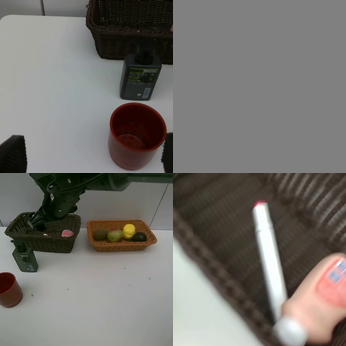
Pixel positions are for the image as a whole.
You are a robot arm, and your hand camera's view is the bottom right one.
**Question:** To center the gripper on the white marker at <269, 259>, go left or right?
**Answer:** right

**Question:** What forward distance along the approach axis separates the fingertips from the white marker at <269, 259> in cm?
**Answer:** 21.2 cm

